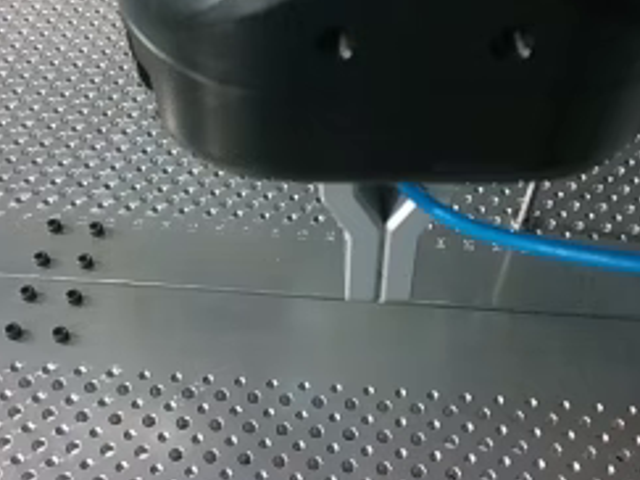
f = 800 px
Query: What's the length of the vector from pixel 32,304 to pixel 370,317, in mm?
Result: 223 mm
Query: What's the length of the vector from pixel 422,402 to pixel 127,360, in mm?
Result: 186 mm
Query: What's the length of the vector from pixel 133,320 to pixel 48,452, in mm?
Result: 98 mm
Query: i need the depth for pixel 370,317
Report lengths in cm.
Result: 53.0 cm
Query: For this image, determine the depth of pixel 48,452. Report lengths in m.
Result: 0.464 m
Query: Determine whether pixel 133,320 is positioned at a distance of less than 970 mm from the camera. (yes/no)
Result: yes
